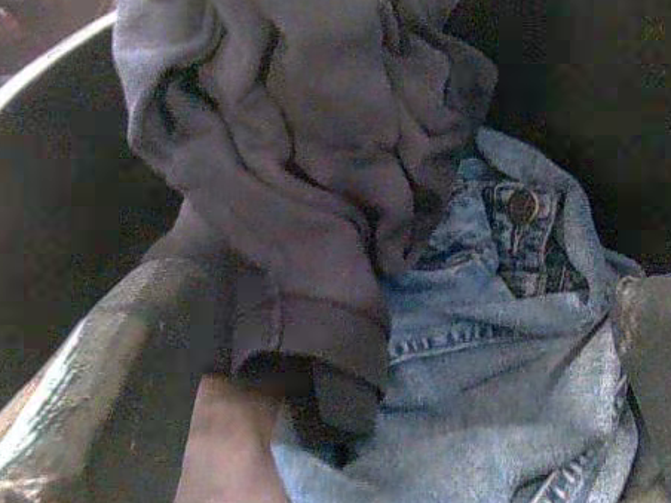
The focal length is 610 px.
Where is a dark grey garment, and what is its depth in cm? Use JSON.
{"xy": [305, 100], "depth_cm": 25.2}
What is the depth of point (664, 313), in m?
0.084
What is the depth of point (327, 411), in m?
0.261
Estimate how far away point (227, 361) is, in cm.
28.1
